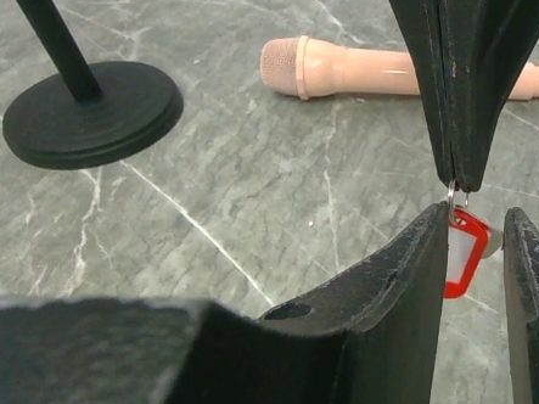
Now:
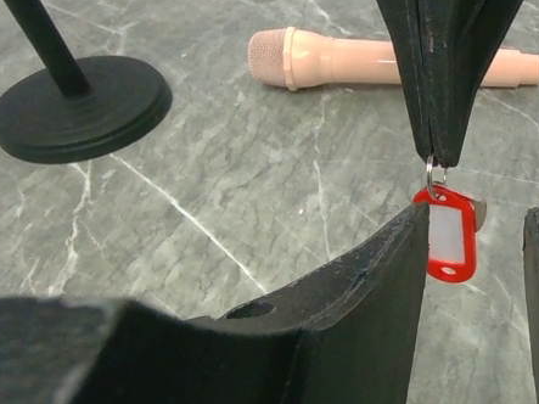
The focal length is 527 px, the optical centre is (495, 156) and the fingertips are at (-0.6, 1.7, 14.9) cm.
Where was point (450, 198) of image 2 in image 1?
[469, 224]
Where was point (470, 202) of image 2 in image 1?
[486, 229]
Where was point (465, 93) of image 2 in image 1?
[487, 117]
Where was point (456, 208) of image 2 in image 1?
[473, 235]
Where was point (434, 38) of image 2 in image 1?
[457, 62]
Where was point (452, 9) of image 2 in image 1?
[475, 32]
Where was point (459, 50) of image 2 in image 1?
[482, 74]
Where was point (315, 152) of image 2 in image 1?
[326, 163]
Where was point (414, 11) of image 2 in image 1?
[436, 35]
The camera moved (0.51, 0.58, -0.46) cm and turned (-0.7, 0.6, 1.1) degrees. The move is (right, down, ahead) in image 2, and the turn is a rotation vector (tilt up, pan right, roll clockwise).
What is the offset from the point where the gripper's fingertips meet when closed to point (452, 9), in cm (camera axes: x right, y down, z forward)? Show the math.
Same point in image 1: (475, 32)
Lens distortion: small
Corrected for the turn = (475, 32) rotated by (0.7, -0.6, -1.1) degrees = (467, 26)
Shift in y = 26 - 9 = 17 px
Pixels from centre = 26 - 156 = -130 px
Depth = (focal length * move down - pixels from centre * move ahead) / shift = (527 * 0.58 - (-130) * (-0.46)) / 17 = (305.66 - 59.8) / 17 = 245.86 / 17 = 14.5 cm
Right of the camera = (x - centre x) * depth / focal length = (452 - 495) * 14.5 / 527 = -1.2 cm
Down from the camera = (y - centre y) * depth / focal length = (9 - 156) * 14.5 / 527 = -4.0 cm
Offset = (right, down, depth) - fingertips = (-1.2, -4.0, 14.5) - (-0.6, 1.7, 14.9) = (-0.6, -5.7, -0.4) cm
Would the fingertips close on that exact spot? no
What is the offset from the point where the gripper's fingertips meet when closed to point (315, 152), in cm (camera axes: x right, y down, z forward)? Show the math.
Same point in image 1: (326, 163)
Lens distortion: small
Corrected for the turn = (326, 163) rotated by (0.7, -0.6, -1.1) degrees = (320, 160)
Shift in y = 160 - 152 = 8 px, too small to triangulate
Depth by eye: about 38.0 cm
Right of the camera = (x - centre x) * depth / focal length = (315 - 495) * 38.0 / 527 = -13.0 cm
Down from the camera = (y - centre y) * depth / focal length = (152 - 156) * 38.0 / 527 = -0.3 cm
Offset = (right, down, depth) - fingertips = (-13.0, -0.3, 38.0) - (-0.6, 1.7, 14.9) = (-12.4, -2.0, 23.1) cm
Would the fingertips close on that exact spot? no
